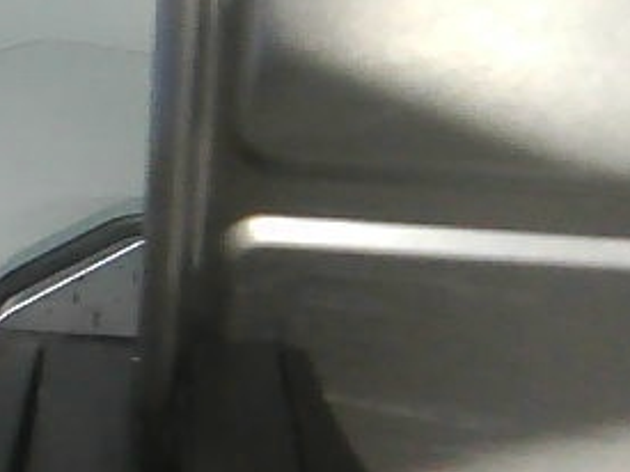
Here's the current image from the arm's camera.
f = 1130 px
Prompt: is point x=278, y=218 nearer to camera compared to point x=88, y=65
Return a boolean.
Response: True

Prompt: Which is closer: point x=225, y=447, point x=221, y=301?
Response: point x=225, y=447

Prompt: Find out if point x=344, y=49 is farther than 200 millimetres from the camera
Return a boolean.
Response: False

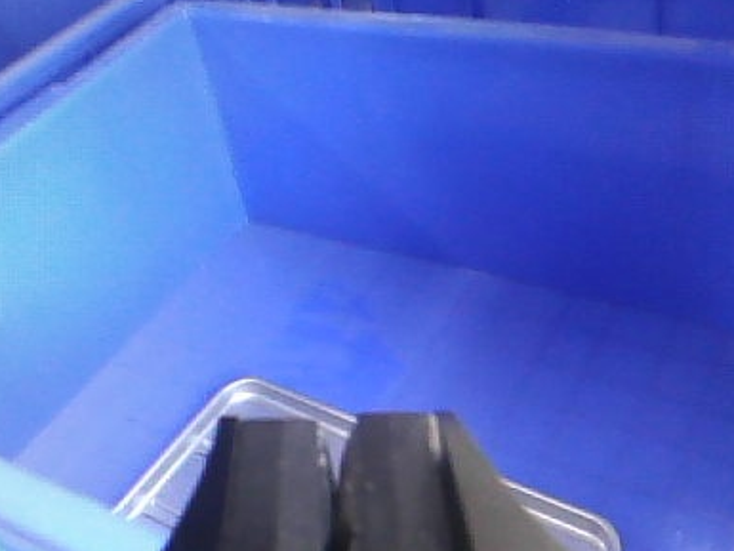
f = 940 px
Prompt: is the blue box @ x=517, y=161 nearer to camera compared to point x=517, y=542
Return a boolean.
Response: False

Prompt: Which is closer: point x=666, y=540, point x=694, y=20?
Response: point x=666, y=540

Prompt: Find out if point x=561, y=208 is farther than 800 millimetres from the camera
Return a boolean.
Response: False

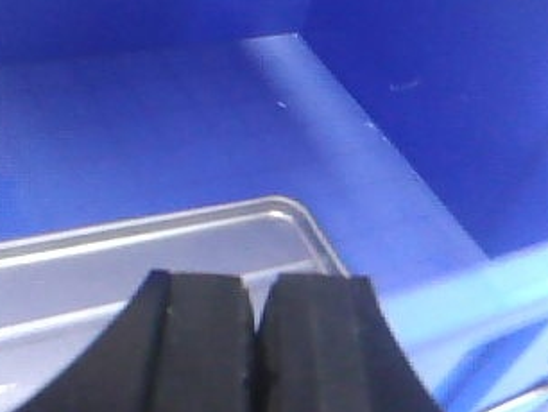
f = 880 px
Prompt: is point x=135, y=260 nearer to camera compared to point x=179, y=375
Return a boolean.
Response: False

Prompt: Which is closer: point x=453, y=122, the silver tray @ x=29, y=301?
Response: silver tray @ x=29, y=301

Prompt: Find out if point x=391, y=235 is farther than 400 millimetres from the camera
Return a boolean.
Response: True

